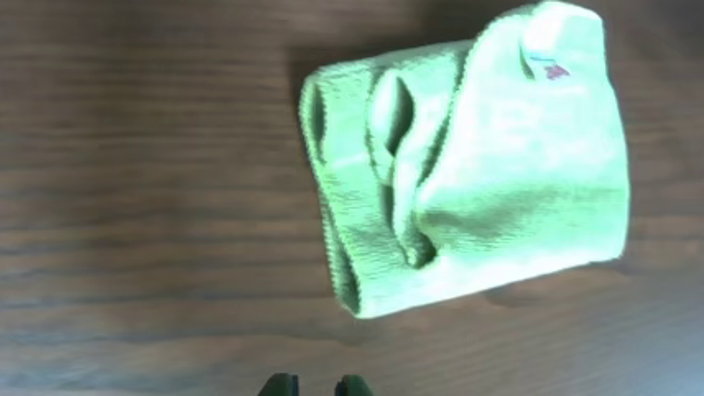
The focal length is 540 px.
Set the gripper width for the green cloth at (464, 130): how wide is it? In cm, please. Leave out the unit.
10.9
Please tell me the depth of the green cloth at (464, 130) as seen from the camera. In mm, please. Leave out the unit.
226
